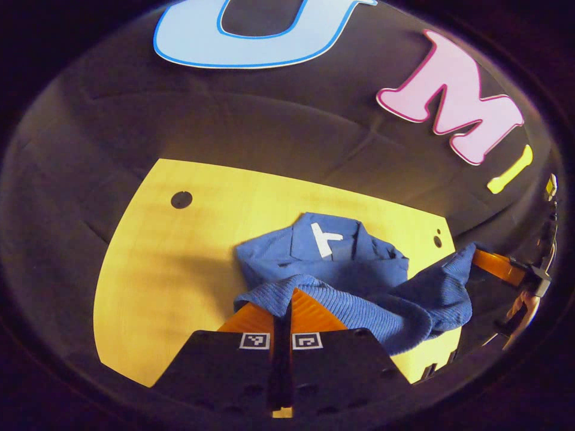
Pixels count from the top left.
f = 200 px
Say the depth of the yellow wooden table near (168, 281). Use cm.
33.4 centimeters.
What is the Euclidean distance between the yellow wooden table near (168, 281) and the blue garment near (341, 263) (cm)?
41.1 centimeters.
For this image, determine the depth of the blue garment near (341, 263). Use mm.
450 millimeters.
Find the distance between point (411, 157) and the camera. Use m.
0.386 meters.
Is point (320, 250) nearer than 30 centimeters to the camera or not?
No.
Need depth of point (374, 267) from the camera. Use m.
0.467 meters.
